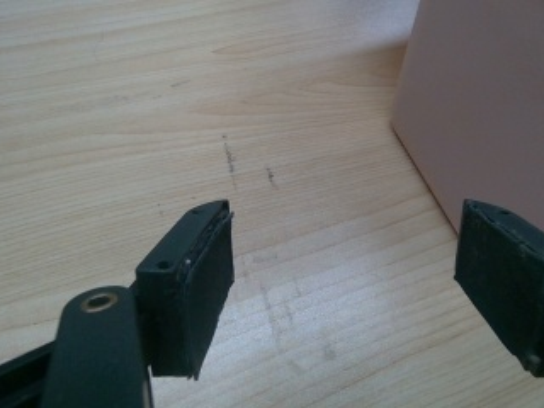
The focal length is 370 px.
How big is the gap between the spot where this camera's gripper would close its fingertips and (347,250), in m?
0.081

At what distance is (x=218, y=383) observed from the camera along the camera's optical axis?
6.39 inches

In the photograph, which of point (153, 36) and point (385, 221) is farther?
point (153, 36)

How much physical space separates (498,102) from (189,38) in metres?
0.222

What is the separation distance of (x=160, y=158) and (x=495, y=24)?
18.1cm

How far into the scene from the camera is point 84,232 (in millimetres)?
203

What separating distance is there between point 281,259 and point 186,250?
0.116 metres

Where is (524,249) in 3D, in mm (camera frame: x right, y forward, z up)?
(51, 70, -9)

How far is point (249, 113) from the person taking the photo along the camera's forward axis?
0.788ft

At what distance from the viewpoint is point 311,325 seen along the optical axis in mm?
172

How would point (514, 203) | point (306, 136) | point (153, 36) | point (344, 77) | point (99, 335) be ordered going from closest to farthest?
1. point (99, 335)
2. point (514, 203)
3. point (306, 136)
4. point (344, 77)
5. point (153, 36)

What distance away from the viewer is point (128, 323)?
2.49 inches

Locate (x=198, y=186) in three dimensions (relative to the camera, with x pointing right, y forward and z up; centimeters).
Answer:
(-4.1, 21.4, 1.0)

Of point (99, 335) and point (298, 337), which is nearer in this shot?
point (99, 335)

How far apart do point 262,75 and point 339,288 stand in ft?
0.514

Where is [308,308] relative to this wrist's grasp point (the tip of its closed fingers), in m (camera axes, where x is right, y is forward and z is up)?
(-0.003, 0.064, -0.043)

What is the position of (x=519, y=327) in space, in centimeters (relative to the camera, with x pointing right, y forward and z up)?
(5.1, 7.1, -2.5)

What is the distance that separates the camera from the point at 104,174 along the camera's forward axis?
22.1 centimetres

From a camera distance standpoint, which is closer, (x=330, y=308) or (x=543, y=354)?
(x=543, y=354)

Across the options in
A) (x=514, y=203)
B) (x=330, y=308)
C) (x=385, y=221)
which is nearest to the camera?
(x=514, y=203)

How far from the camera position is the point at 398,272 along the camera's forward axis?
0.182 metres

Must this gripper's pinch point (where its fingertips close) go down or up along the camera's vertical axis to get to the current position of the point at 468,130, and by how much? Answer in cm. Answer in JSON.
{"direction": "up", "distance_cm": 4.2}

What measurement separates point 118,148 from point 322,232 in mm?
132

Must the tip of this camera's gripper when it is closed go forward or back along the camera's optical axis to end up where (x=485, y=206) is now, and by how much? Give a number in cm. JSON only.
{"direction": "back", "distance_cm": 2.3}

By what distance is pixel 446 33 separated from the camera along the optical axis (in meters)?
0.159

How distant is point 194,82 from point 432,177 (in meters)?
0.167

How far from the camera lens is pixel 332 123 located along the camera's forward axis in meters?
0.233
